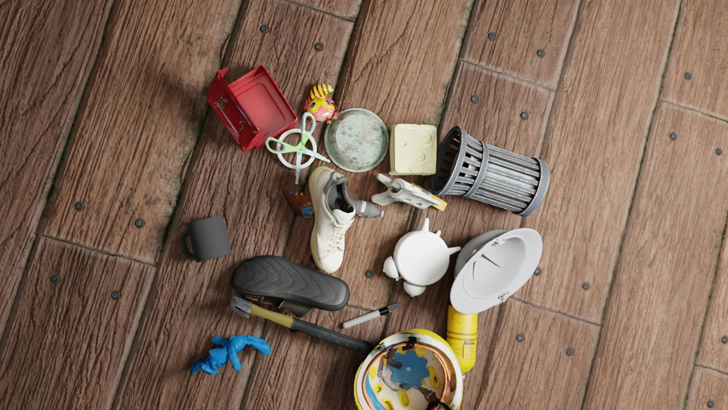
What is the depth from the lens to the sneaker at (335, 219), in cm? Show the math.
Edge pixels: (329, 168), (332, 273)
Real span across the view ≈ 23.2 cm
Span in pixels = √((332 - 329)² + (273 - 168)²) = 105 px
Focal length ≈ 520 px
Distance = focal length × real span / span in pixels = 520 × 23.2 / 105 = 114.9 cm
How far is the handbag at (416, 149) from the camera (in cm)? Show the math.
Edge pixels: (413, 124), (413, 175)
Real span across the view ≈ 11.9 cm
Span in pixels = 175 - 124 = 51 px
Distance = focal length × real span / span in pixels = 520 × 11.9 / 51 = 121.3 cm
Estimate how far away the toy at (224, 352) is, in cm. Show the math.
Edge pixels: (190, 369), (269, 347)
Real span across the view ≈ 18.1 cm
Span in pixels = √((269 - 190)² + (369 - 347)²) = 82 px
Distance = focal length × real span / span in pixels = 520 × 18.1 / 82 = 114.8 cm
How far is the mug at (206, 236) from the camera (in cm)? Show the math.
Edge pixels: (180, 246), (227, 235)
Real span across the view ≈ 10.7 cm
Span in pixels = √((227 - 180)² + (246 - 235)²) = 48 px
Distance = focal length × real span / span in pixels = 520 × 10.7 / 48 = 115.9 cm
